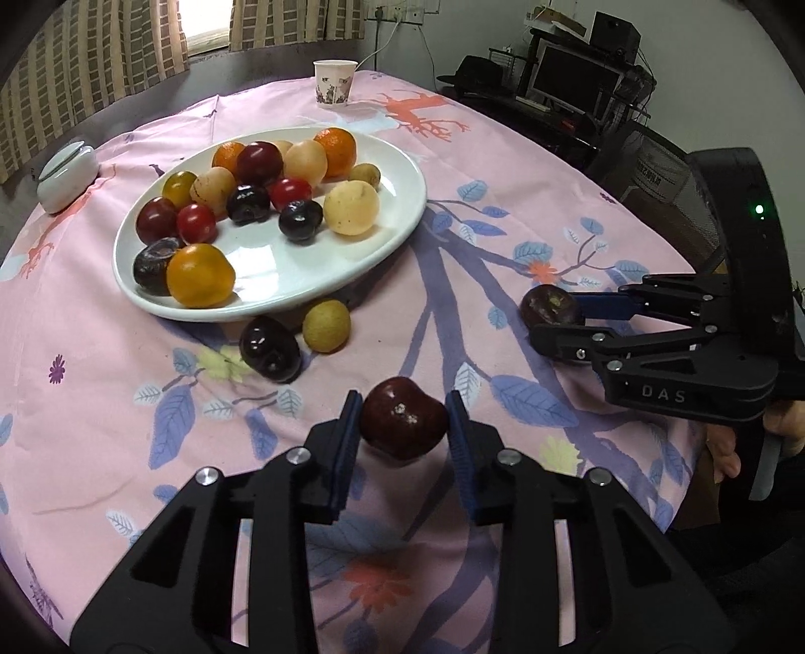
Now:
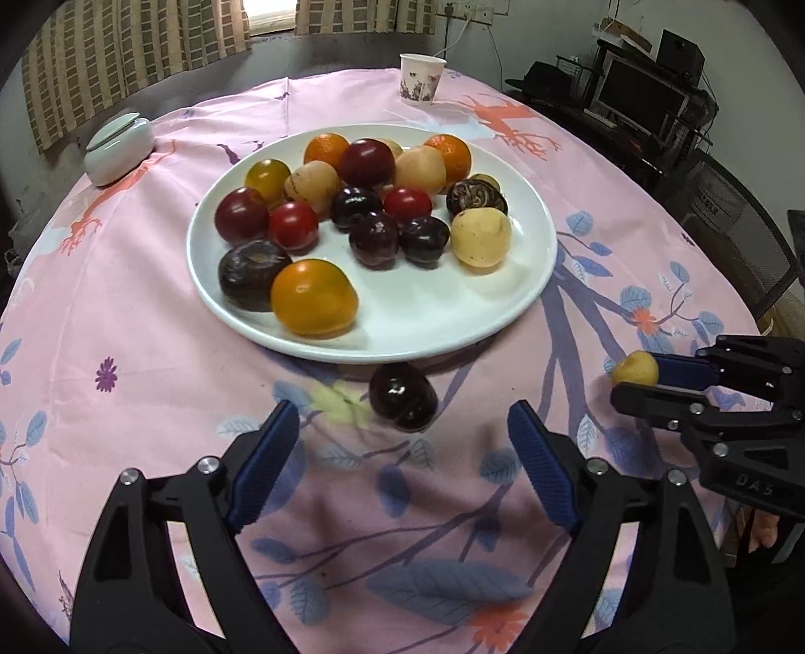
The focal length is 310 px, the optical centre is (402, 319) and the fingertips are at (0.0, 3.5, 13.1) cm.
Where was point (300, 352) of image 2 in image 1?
[184, 316]
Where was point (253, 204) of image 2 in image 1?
[164, 210]
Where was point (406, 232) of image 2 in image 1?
[283, 214]
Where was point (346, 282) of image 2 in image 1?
[223, 259]
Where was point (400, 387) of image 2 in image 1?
[261, 338]
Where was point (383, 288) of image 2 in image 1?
[265, 265]
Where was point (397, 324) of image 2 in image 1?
[267, 289]
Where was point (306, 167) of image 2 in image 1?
[206, 173]
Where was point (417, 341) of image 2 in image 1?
[277, 297]
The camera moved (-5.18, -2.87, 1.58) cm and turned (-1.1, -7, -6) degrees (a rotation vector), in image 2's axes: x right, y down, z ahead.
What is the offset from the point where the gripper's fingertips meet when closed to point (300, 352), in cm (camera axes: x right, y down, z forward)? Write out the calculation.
In image 1: (184, 316)
Lens distortion: too large to triangulate
Depth by eye ≈ 12.3 cm
Right of the camera ≈ -4.2 cm
Down from the camera ≈ 1.4 cm
Offset = (right, down, depth) - fingertips = (-4.2, 1.4, 12.3) - (0.0, 3.5, 13.1) = (-4.2, -2.1, -0.8) cm
Between the fingers? no
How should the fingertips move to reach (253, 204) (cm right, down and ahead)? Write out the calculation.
In image 1: (164, 210)
Lens distortion: too large to triangulate
Depth by eye ≈ 17.2 cm
Right of the camera ≈ -9.5 cm
Down from the camera ≈ -7.4 cm
Offset = (right, down, depth) - fingertips = (-9.5, -7.4, 17.2) - (0.0, 3.5, 13.1) = (-9.5, -10.9, 4.1) cm
Between the fingers? no
